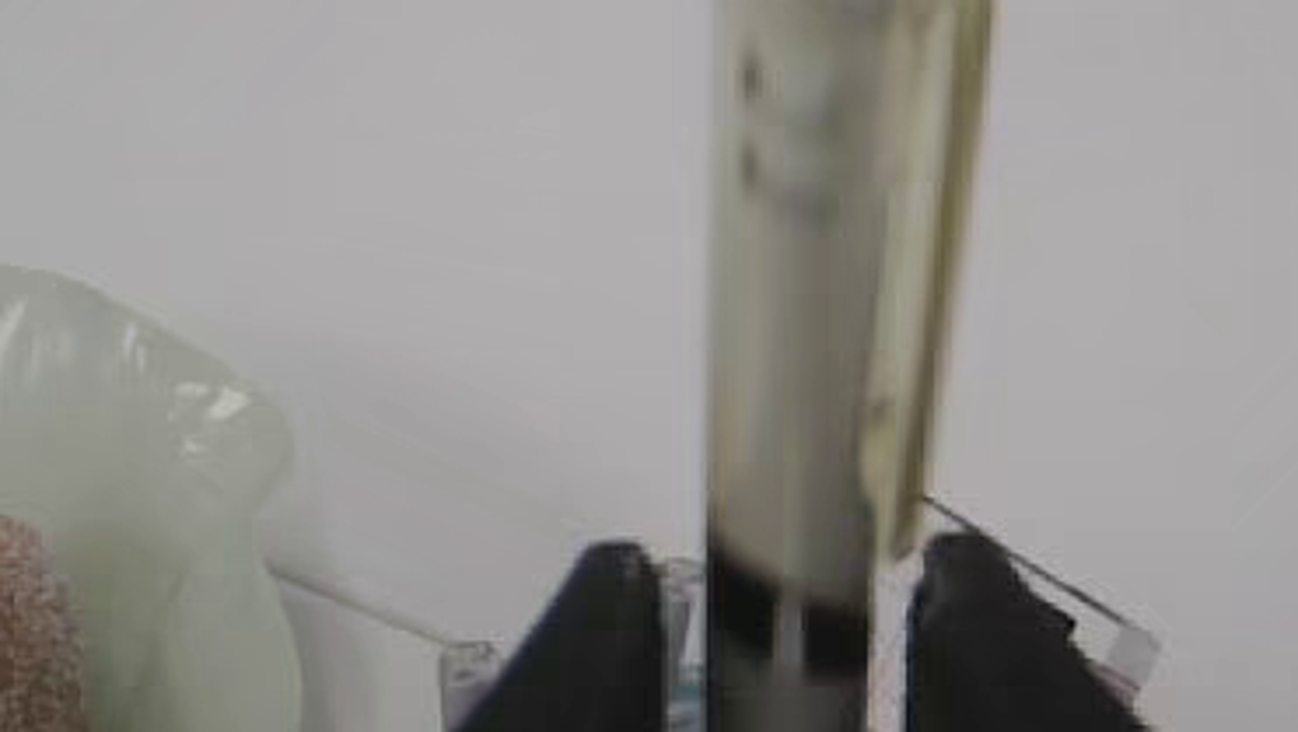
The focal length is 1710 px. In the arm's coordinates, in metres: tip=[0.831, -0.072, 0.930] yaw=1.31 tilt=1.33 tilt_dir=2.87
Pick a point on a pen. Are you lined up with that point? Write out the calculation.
Pen: pixel (809, 334)
Spot straight below the gripper: (774, 588)
Error right in the image ≈ 0.001 m
Error up in the image ≈ -0.005 m, after correcting for the viewing angle (in raw pixels, the point is above the landing spot)
Image right, in the arm's axes = (cos(yaw), sin(yaw)) = (cos(1.31), sin(1.31)) = (0.258, 0.966)
Image up, in the arm's axes = (-sin(yaw), cos(yaw)) = (-0.966, 0.258)
Move = error right · image right + error up · image up = 0.001 · (0.258, 0.966) + (-0.005) · (-0.966, 0.258) = (0.005, 0.000) m
Goal = tip + move = (0.831, -0.072) + (0.005, 0.000) = (0.836, -0.072) m
Length of the move = √(0.005² + 0.000²) = 0.005 m
Lined up (within 0.02 m)? 0.005 < 0.02, so yes
